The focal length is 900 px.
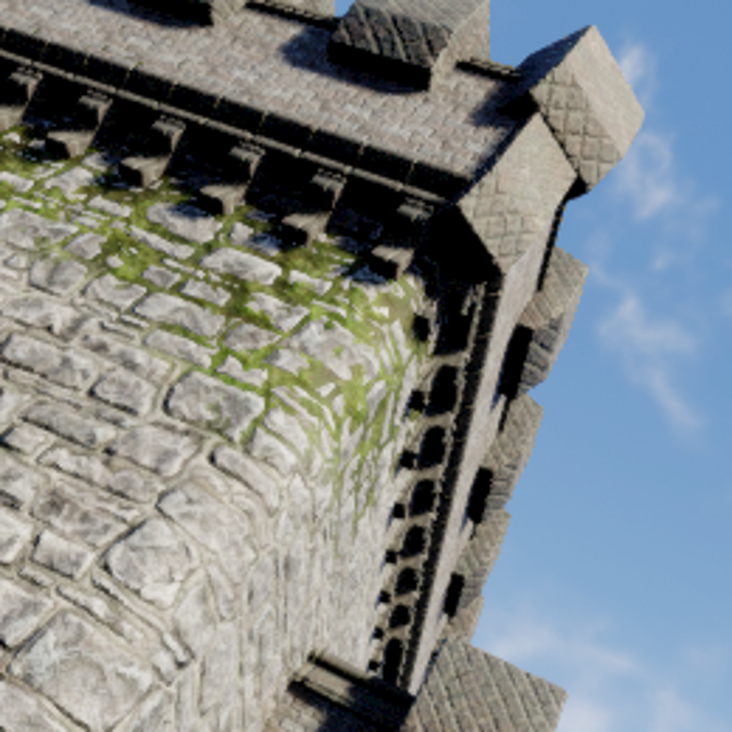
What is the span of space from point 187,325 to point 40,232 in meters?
2.07

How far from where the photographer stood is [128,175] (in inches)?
384

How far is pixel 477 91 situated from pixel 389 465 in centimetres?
456

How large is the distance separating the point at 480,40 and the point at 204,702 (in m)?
8.79

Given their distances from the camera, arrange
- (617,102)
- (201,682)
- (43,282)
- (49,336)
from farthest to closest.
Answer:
(617,102) → (43,282) → (49,336) → (201,682)

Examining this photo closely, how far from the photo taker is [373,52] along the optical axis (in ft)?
35.4

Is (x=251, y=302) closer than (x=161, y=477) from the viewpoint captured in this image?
No

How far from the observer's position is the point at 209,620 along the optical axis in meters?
6.63

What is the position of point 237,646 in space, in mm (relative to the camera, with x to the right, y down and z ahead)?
(-1075, 2336, 7379)

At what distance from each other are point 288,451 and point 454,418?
3841 mm

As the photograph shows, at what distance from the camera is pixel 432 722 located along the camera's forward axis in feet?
28.7

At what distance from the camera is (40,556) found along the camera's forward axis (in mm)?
6338

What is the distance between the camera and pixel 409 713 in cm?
880

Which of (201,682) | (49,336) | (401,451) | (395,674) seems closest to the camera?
(201,682)

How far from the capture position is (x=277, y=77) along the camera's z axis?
10746 millimetres

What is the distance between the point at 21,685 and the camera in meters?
5.64

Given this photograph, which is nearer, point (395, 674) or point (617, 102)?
point (617, 102)

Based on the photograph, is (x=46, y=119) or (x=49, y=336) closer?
(x=49, y=336)

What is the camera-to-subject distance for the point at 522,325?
481 inches

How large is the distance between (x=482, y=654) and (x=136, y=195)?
6.07 meters

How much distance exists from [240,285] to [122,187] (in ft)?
6.88

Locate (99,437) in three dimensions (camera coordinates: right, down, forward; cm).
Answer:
(-214, 58, 717)

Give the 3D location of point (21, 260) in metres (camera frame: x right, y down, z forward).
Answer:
(-3.34, -1.01, 8.71)
